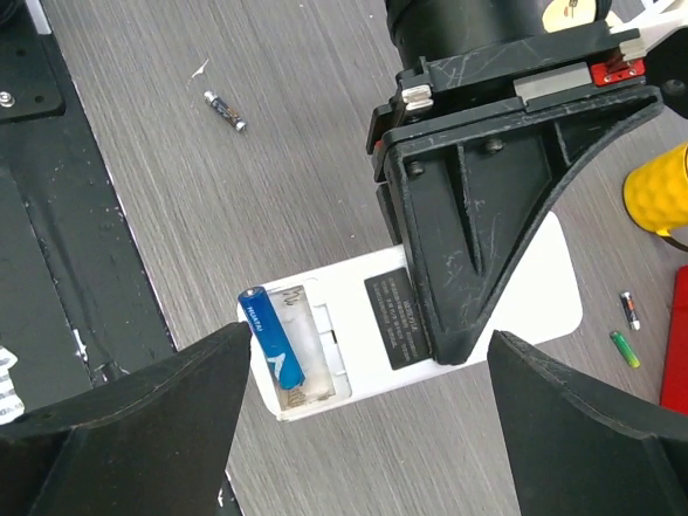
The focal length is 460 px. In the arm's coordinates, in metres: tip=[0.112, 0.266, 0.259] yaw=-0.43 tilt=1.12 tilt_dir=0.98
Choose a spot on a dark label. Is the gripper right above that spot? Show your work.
Dark label: pixel (391, 293)
Spot straight below the gripper: (346, 343)
Gap right in the picture: about 0.015 m
Gap up in the picture: about 0.018 m
Picture right, in the arm's axes = (cos(yaw), sin(yaw)) = (cos(-0.43), sin(-0.43)) = (0.909, -0.417)
Picture up, in the arm's axes = (-sin(yaw), cos(yaw)) = (0.417, 0.909)
Move = gap right * picture right + gap up * picture up = 0.015 * (0.909, -0.417) + 0.018 * (0.417, 0.909) = (0.021, 0.010) m
Goal = tip + move = (0.112, 0.266) + (0.021, 0.010) = (0.133, 0.276) m
Length of the move = sqrt(0.021^2 + 0.010^2) = 0.023 m
Lined up (within 0.02 m)? 0.023 >= 0.02, so no
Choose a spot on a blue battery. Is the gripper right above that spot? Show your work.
Blue battery: pixel (255, 303)
Spot straight below the gripper: (346, 343)
Gap right in the picture: about -0.035 m
Gap up in the picture: about 0.011 m
Picture right, in the arm's axes = (cos(yaw), sin(yaw)) = (cos(-0.43), sin(-0.43)) = (0.909, -0.417)
Picture up, in the arm's axes = (-sin(yaw), cos(yaw)) = (0.417, 0.909)
Move = gap right * picture right + gap up * picture up = -0.035 * (0.909, -0.417) + 0.011 * (0.417, 0.909) = (-0.027, 0.025) m
Goal = tip + move = (0.112, 0.266) + (-0.027, 0.025) = (0.085, 0.291) m
Length of the move = sqrt((-0.027)^2 + 0.025^2) = 0.037 m
Lined up (within 0.02 m)? 0.037 >= 0.02, so no
